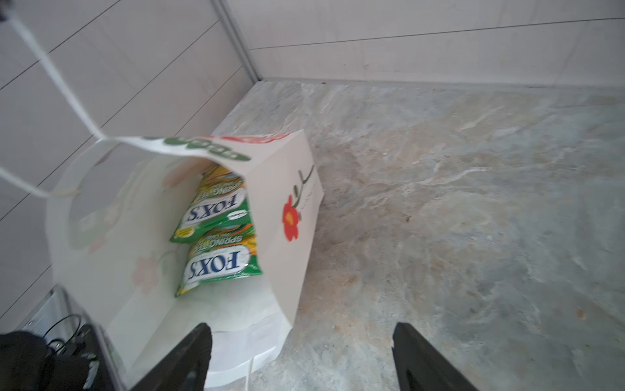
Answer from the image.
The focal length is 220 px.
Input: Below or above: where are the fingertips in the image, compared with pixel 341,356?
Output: above
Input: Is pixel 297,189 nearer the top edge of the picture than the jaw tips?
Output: yes
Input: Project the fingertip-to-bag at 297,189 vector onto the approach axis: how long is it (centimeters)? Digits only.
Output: 16.5
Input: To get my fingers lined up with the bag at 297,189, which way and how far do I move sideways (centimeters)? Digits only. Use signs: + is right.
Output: -0.2
